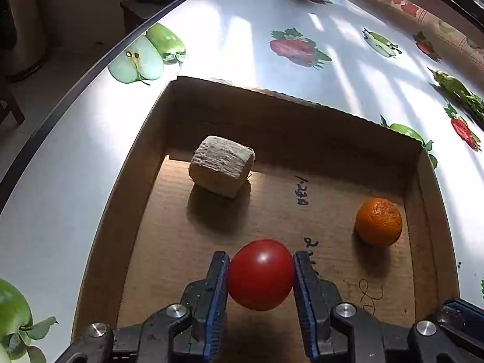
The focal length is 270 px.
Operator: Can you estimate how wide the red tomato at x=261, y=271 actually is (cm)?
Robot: 3
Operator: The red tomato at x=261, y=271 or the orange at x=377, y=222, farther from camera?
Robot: orange
